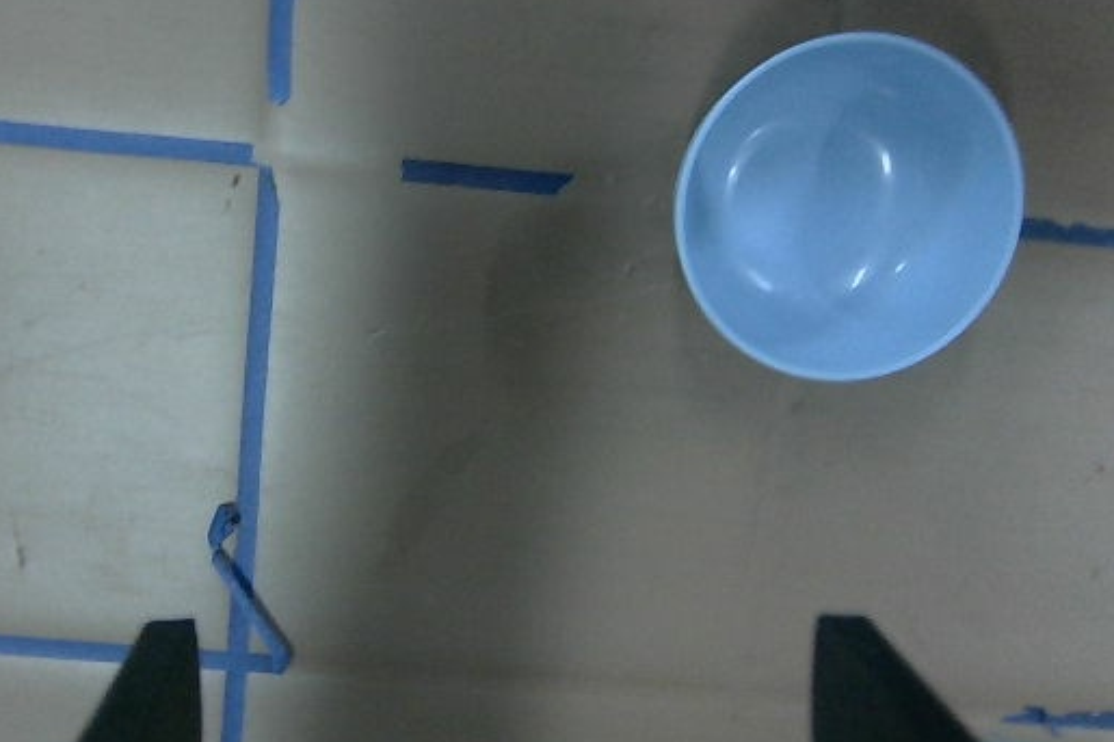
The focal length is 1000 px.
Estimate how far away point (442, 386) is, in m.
0.45
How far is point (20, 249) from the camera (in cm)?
43.5
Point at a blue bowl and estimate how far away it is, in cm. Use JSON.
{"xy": [849, 200], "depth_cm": 43.6}
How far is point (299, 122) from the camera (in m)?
0.43
